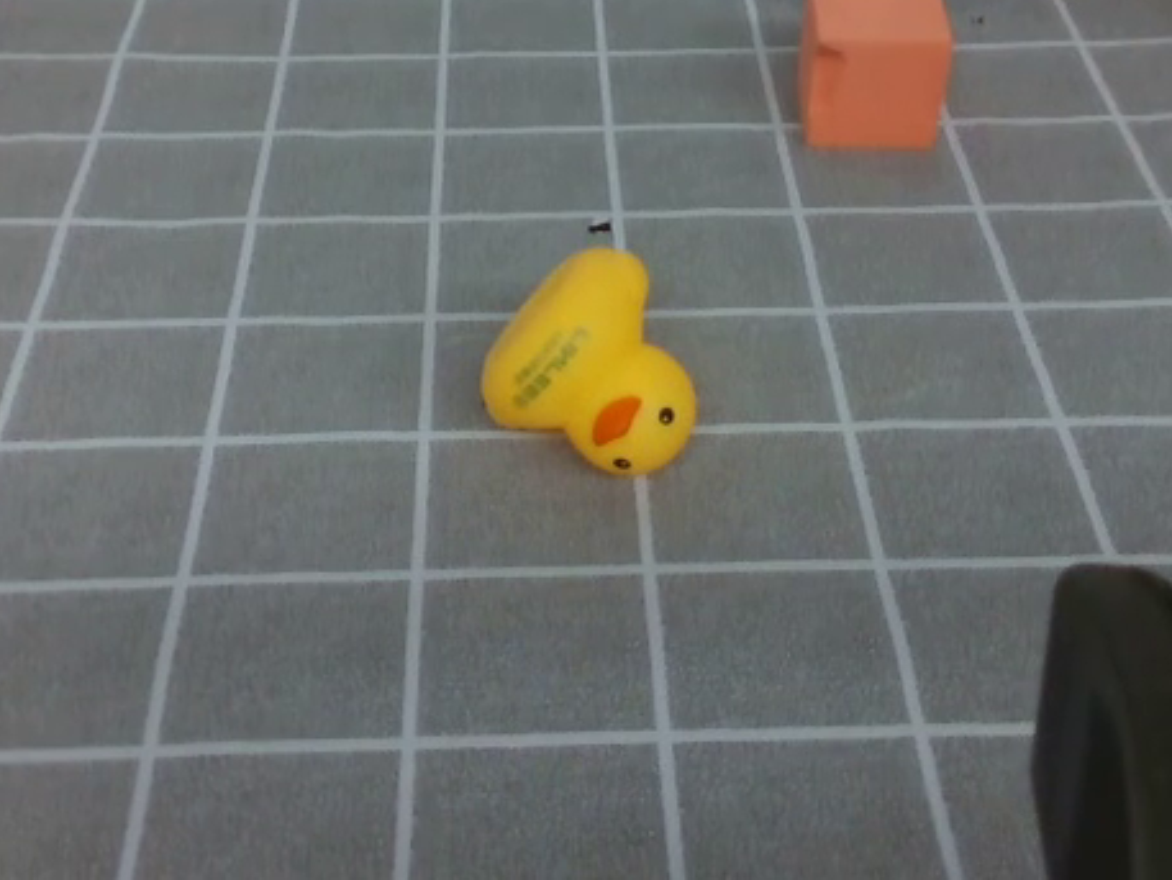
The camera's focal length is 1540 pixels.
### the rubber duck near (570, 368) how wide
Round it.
0.04 m

